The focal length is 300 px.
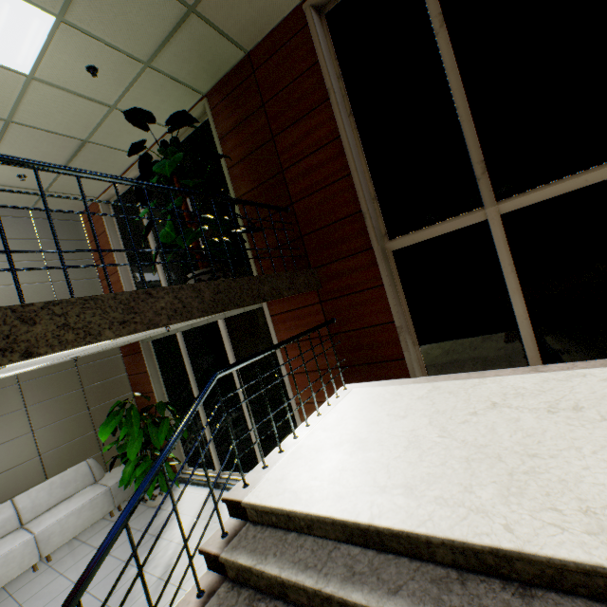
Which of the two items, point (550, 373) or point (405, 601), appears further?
point (550, 373)

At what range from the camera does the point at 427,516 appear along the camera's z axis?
1.69 meters

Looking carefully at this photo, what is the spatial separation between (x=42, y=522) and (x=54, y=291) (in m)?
4.52

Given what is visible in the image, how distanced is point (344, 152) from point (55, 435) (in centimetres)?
776

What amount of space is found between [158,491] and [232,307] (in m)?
5.26

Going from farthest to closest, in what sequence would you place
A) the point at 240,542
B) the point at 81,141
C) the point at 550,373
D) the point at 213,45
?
the point at 81,141
the point at 213,45
the point at 550,373
the point at 240,542

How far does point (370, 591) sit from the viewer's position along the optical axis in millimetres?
1547

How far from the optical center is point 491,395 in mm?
2840

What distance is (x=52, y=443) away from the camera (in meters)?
6.25

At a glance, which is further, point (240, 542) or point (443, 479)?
point (240, 542)

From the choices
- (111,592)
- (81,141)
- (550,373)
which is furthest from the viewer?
(81,141)

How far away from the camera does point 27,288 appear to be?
21.3 feet

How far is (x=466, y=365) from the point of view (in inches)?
147

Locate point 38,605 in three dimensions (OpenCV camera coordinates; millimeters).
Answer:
(-3756, 4281, 4301)

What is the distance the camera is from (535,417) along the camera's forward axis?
2.30 meters

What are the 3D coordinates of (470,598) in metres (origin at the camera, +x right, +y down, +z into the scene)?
(0.76, 1.35, 1.38)

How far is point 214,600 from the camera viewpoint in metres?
1.95

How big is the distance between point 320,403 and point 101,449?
5.59 metres

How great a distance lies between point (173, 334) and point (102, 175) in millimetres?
4921

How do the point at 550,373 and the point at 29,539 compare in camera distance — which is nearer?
the point at 550,373

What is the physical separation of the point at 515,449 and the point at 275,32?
5461 mm

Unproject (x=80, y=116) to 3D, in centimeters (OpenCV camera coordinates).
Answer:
(-344, -289, 468)

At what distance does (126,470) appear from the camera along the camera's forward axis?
5.76 meters
